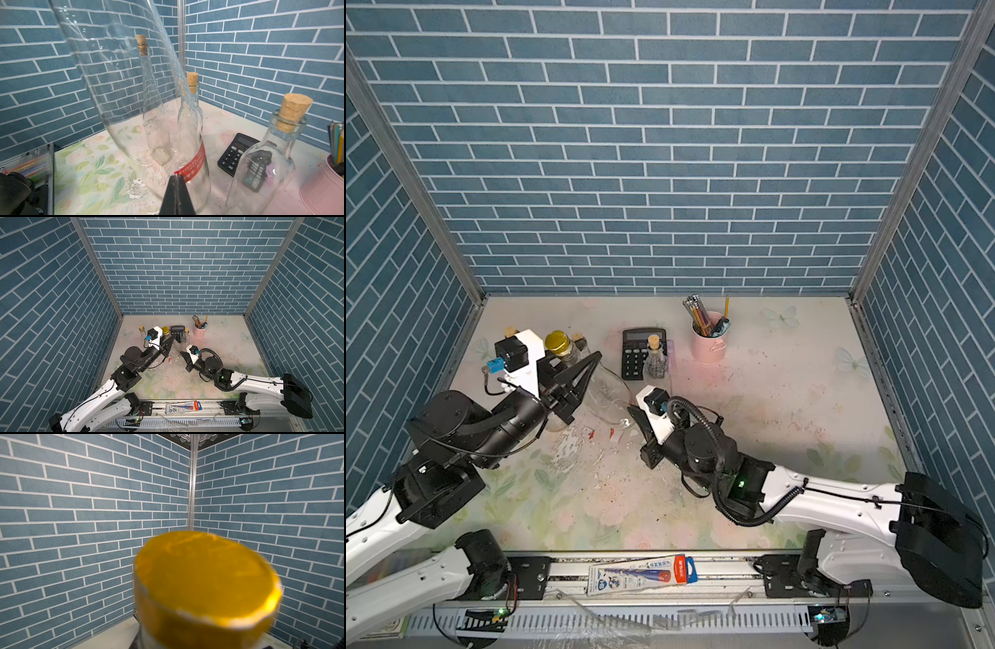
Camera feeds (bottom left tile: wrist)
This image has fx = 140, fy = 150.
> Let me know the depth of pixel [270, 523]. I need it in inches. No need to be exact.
24 in
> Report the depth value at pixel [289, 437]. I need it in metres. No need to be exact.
0.54 m
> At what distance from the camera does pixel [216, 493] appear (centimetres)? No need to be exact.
78 cm
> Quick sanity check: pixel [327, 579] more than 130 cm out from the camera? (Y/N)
N
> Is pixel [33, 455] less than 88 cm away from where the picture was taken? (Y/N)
Y
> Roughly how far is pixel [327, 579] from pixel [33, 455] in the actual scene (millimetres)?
1050 mm
